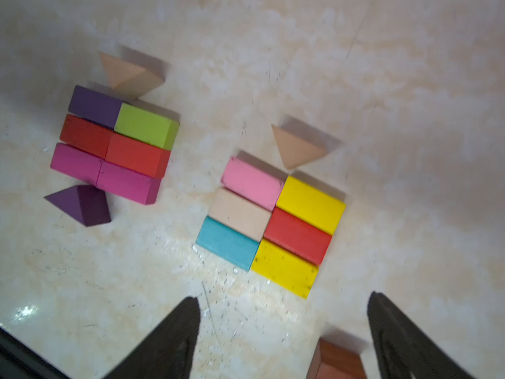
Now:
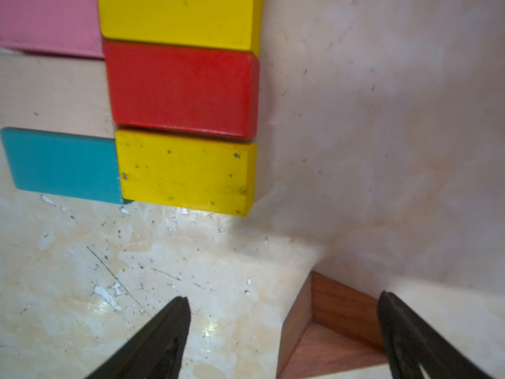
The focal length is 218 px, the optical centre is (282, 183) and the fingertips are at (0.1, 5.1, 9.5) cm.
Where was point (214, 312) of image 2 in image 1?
[258, 348]
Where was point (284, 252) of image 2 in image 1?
[312, 323]
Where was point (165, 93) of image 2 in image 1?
[292, 234]
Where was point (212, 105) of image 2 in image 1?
[310, 247]
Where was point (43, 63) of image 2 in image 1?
[244, 202]
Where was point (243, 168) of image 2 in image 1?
[313, 277]
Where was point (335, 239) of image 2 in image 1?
[341, 325]
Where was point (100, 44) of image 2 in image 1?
[273, 206]
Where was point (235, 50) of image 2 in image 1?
[326, 233]
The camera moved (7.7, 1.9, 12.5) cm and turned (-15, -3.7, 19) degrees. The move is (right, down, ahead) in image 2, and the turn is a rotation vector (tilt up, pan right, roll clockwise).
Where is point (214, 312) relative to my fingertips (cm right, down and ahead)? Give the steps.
In image 1: (258, 348)
Lens distortion: small
With the camera's turn undone = (258, 348) rotated by (15, 3.7, -19) degrees = (313, 270)
Parallax in x = 313 − 214 = 99 px
Pixels from centre = 313 − 282 = 31 px
Depth = (focal length × move right − pixels from centre × move ahead) / parallax = (218 × 7.7 − 31 × 12.5) / 99 = (1678.6 − 387.5) / 99 = 1291.1 / 99 = 13.0 cm
Right of the camera ≈ -4.1 cm
Down from the camera ≈ 7.2 cm
From the fingertips = (right, down, depth) − fingertips = (-4.1, 7.2, 13.0) − (0.1, 5.1, 9.5) = (-4.2, 2.1, 3.5) cm
Is that point where the fingertips would close? no
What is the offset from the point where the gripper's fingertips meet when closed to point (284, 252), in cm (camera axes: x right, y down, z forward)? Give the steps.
In image 1: (312, 323)
Lens distortion: small
With the camera's turn undone = (312, 323) rotated by (15, 3.7, -19) degrees = (353, 238)
Parallax in x = 353 − 284 = 69 px
Pixels from centre = 353 − 282 = 71 px
Depth = (focal length × move right − pixels from centre × move ahead) / parallax = (218 × 7.7 − 71 × 12.5) / 69 = (1678.6 − 887.5) / 69 = 791.1 / 69 = 11.5 cm
Right of the camera ≈ 0.1 cm
Down from the camera ≈ 3.4 cm
From the fingertips = (right, down, depth) − fingertips = (0.1, 3.4, 11.5) − (0.1, 5.1, 9.5) = (0.0, -1.7, 2.0) cm
Is that point where the fingertips would close? no
